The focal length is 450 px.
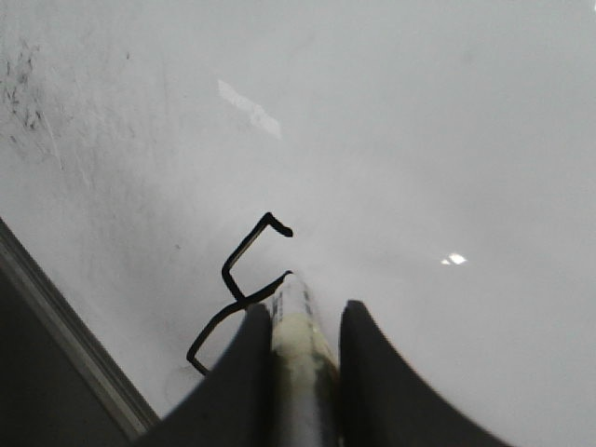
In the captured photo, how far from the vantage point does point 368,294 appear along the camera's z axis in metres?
0.181

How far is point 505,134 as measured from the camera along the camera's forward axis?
0.160 meters

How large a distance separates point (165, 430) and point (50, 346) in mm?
212

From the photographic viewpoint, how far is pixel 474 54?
0.164 metres

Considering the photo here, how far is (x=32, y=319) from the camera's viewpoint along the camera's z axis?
246mm

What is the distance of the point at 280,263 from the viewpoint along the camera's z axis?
0.648ft

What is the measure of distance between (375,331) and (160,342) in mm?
157

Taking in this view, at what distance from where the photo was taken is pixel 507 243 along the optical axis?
160mm

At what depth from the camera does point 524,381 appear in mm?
158

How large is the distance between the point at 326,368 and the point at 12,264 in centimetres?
23.0

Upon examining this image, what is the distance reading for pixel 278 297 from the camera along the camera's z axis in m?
0.193

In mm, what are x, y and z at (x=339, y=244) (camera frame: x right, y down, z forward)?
(15, 13, 187)

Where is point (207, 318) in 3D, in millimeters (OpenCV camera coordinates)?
(-44, 48, 212)

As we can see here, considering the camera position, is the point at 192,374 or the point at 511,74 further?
the point at 192,374

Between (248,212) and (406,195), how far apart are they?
0.232 feet

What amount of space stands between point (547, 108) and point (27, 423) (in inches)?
11.47

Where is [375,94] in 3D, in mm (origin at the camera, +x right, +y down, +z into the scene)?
(29, -47, 180)

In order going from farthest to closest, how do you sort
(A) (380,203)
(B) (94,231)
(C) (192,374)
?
(B) (94,231) → (C) (192,374) → (A) (380,203)

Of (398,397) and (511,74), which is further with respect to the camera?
(511,74)

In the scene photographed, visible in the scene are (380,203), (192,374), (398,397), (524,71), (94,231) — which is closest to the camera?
(398,397)

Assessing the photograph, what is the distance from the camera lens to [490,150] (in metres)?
0.162

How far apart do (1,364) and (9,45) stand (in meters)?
0.181

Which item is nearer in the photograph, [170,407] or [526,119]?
[526,119]
